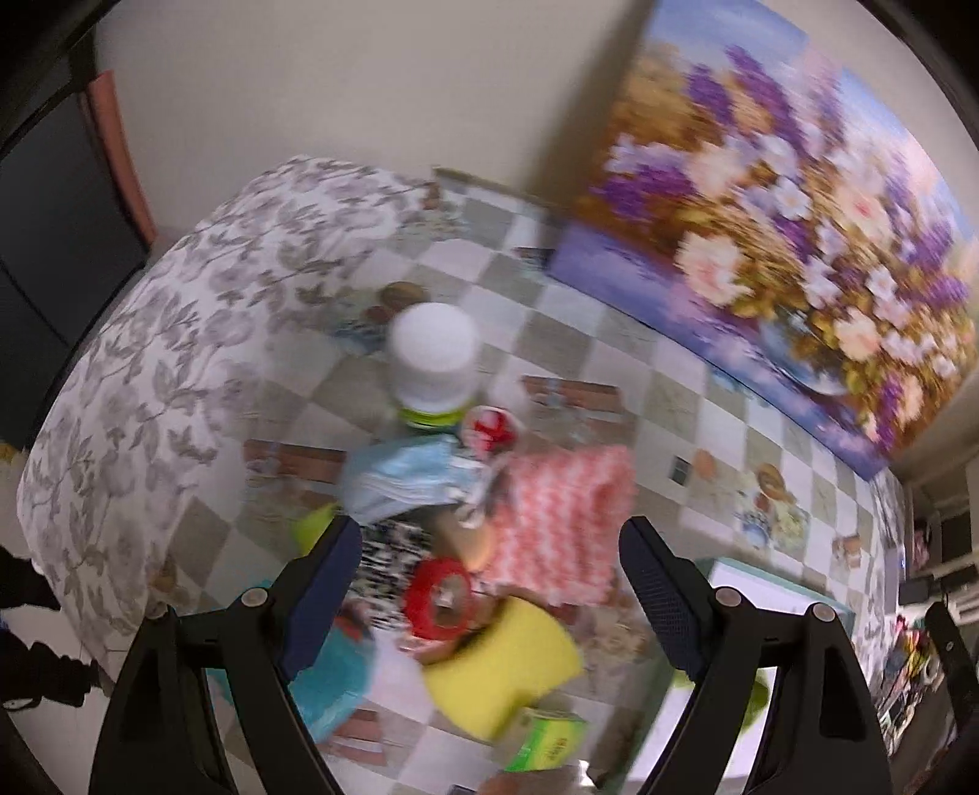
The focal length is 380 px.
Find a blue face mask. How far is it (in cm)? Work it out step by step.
Pixel: (389, 479)
Opposite edges: (340, 492), (474, 460)
Apparent size = sqrt((474 - 340)**2 + (492 - 460)**2) = 138 px
Actual size ~ 8.7 cm
Distance from the camera = focal length * actual size / apparent size = 380 * 8.7 / 138 = 24.0 cm
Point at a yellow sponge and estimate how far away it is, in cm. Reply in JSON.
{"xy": [525, 655], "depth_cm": 20.1}
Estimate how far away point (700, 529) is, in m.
0.286
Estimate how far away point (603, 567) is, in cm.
22.6
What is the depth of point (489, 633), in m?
0.207
